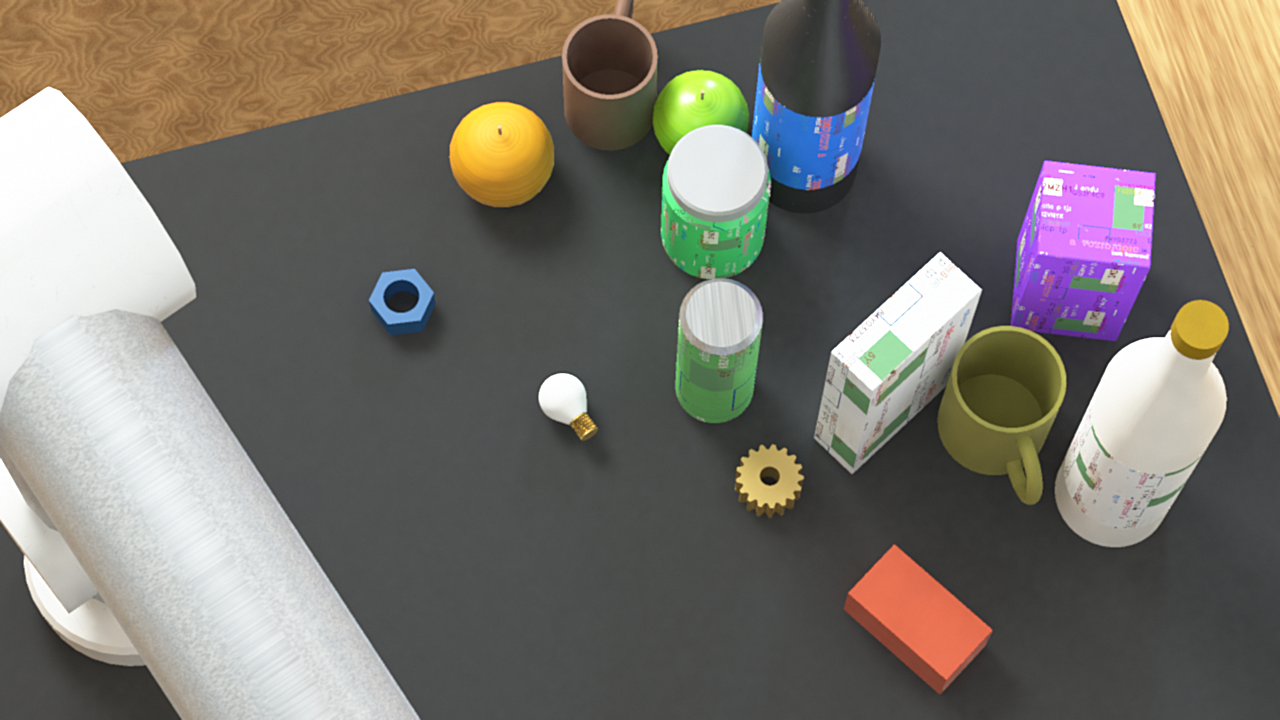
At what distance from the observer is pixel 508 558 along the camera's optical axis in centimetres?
178.5

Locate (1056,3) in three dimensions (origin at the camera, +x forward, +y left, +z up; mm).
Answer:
(1941, -301, 258)

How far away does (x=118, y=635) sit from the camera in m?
1.728

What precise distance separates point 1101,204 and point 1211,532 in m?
0.238

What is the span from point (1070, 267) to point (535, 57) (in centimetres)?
98.9

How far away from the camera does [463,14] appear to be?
2.505 m

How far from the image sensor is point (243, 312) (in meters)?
1.848

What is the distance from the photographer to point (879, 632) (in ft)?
5.747

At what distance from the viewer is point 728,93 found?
184.9 cm

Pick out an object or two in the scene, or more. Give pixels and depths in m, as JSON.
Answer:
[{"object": "box", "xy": [895, 362], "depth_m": 1.667}, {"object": "can", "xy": [717, 350], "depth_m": 1.698}]

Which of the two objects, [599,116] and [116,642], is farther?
[599,116]

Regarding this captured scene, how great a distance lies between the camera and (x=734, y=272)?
6.070ft

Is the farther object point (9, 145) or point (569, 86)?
point (569, 86)

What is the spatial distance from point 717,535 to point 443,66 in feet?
3.026

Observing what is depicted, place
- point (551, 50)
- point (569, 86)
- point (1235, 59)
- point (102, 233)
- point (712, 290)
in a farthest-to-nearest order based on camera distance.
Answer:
point (1235, 59), point (551, 50), point (569, 86), point (712, 290), point (102, 233)

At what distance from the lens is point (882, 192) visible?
1.885 metres

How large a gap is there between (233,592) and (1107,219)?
2.667ft

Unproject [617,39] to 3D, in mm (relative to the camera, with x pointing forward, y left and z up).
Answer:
(1872, 16, 224)
